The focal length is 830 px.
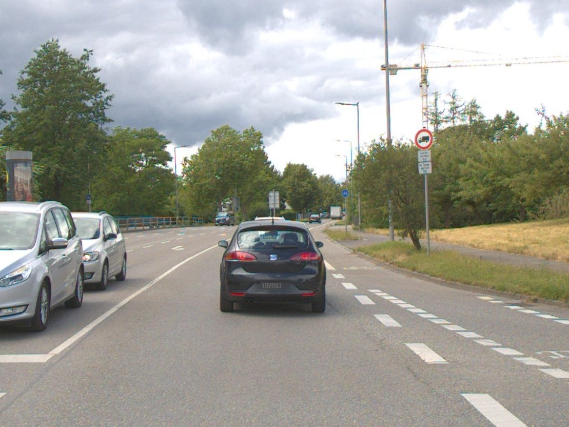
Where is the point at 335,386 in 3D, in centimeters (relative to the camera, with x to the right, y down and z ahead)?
(47, 151, 763)

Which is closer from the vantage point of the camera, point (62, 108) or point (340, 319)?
point (340, 319)

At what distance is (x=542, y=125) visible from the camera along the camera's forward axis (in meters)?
46.5

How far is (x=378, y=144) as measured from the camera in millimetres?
26112

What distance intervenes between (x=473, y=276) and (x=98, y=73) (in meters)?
58.0

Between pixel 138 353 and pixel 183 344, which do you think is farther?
pixel 183 344

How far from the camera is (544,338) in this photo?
1074 cm

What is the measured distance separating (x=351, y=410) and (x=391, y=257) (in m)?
19.0

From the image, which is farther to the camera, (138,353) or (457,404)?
(138,353)

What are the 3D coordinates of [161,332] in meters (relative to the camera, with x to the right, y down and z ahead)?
(-1.64, 1.52, 11.06)

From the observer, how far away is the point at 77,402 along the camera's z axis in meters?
6.85

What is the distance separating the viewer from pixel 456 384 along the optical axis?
306 inches

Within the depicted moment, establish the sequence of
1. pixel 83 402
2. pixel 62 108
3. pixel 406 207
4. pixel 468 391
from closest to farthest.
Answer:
pixel 83 402
pixel 468 391
pixel 406 207
pixel 62 108

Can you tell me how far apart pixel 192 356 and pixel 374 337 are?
8.76ft

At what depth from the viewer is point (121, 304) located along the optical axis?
14468 mm

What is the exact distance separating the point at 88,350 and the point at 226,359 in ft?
5.51

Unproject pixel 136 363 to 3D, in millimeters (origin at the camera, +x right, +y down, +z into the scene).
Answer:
(-1557, 1496, 8673)

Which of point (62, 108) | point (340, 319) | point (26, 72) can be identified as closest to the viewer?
point (340, 319)

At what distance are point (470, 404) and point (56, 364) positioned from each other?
168 inches

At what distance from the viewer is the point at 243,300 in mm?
12492

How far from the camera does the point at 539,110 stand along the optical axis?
130 ft

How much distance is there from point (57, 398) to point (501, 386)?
3.99m

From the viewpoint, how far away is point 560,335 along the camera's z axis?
1101 centimetres
